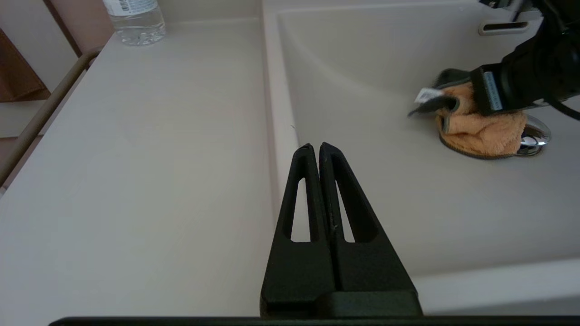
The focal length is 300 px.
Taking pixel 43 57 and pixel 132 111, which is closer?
pixel 132 111

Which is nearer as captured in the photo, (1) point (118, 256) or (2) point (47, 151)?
(1) point (118, 256)

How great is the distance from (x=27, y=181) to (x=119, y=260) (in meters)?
0.13

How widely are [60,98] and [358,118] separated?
0.38 m

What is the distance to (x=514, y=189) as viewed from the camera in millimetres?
323

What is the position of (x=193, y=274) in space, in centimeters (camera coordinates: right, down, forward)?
(-6.5, 7.1, 19.8)

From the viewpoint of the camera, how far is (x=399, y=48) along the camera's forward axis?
0.38m

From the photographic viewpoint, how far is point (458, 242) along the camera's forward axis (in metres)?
0.28

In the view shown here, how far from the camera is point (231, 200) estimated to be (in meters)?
0.24

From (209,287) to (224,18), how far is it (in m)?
0.41

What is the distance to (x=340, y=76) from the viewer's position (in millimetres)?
390

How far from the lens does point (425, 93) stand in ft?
1.20

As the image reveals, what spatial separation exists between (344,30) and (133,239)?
32.2 centimetres

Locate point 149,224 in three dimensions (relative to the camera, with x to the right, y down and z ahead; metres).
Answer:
(-0.107, 0.043, 0.223)

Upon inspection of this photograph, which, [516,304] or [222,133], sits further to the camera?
[222,133]

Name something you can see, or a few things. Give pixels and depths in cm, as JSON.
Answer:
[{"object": "drain plug", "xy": [537, 136], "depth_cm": 35.5}, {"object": "basin", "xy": [362, 81], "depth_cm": 39.7}, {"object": "towel", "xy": [480, 131], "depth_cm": 33.5}]

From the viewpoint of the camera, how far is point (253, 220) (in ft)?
0.73

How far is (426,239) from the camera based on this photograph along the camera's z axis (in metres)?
0.28
